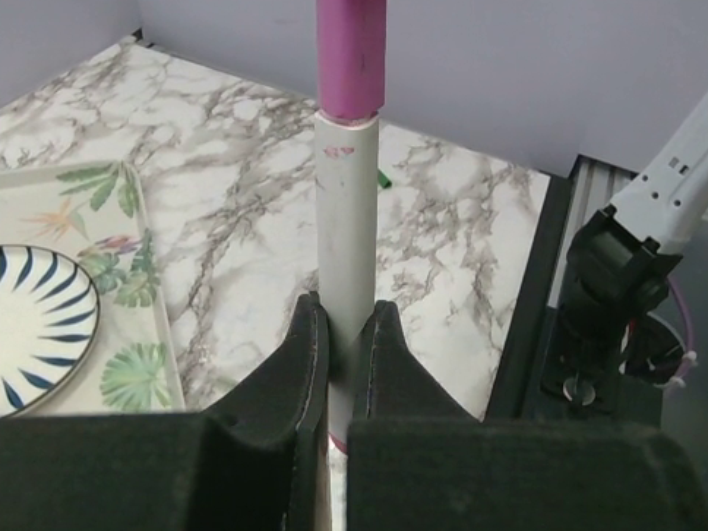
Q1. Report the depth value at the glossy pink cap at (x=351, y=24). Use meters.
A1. Its depth is about 0.094 m.

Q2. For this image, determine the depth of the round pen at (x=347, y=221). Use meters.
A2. It's 0.116 m away.

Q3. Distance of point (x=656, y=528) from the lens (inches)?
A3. Approximately 1.2 in.

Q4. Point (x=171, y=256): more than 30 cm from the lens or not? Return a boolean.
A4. true

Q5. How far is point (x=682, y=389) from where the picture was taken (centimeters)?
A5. I'd estimate 55.3 cm.

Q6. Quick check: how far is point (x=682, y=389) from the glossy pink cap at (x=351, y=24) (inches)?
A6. 23.1 in

